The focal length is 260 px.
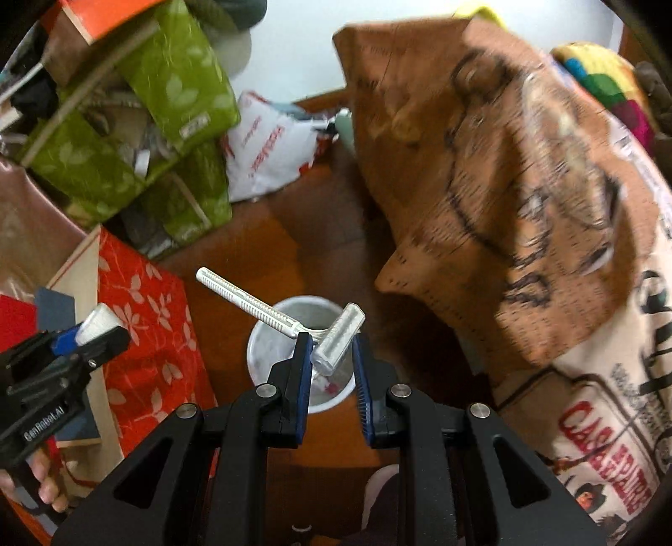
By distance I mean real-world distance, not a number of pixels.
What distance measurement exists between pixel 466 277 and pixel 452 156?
0.106 metres

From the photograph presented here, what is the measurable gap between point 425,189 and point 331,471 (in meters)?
0.566

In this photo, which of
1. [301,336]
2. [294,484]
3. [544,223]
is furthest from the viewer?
[294,484]

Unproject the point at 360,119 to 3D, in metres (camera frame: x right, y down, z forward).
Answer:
(0.047, -0.230, 0.325)

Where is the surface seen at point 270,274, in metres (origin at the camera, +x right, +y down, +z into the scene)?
(-0.145, -0.009, 0.645)

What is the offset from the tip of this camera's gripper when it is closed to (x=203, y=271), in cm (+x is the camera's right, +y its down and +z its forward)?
(-8.9, -4.1, 3.9)

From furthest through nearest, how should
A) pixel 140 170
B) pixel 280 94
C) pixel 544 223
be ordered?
1. pixel 280 94
2. pixel 140 170
3. pixel 544 223

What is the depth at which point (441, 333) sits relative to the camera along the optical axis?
53.5 centimetres

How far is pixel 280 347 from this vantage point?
19.72 inches

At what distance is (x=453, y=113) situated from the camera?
177mm

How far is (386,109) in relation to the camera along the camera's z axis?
0.262 meters

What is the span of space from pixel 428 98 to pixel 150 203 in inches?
25.47

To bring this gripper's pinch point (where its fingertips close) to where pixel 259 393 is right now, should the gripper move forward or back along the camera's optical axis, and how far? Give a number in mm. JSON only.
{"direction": "back", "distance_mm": 55}

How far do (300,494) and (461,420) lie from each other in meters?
0.601

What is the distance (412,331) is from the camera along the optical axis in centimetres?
54.8

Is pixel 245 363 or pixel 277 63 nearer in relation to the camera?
pixel 245 363

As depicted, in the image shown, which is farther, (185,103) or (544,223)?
(185,103)

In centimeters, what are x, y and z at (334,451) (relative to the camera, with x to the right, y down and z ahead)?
(1.4, 37.8, 47.3)

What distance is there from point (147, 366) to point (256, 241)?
43.5 centimetres

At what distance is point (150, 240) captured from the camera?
65.7 centimetres

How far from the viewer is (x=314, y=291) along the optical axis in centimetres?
61.3

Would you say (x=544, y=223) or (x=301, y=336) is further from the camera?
(x=544, y=223)

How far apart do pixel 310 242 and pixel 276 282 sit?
13.3 cm

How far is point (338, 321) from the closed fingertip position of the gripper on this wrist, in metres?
0.016

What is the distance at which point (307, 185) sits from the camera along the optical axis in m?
0.739

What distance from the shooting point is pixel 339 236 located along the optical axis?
66.0 cm

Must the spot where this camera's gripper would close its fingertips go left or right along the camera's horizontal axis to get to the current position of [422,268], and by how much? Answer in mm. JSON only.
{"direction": "right", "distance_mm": 84}
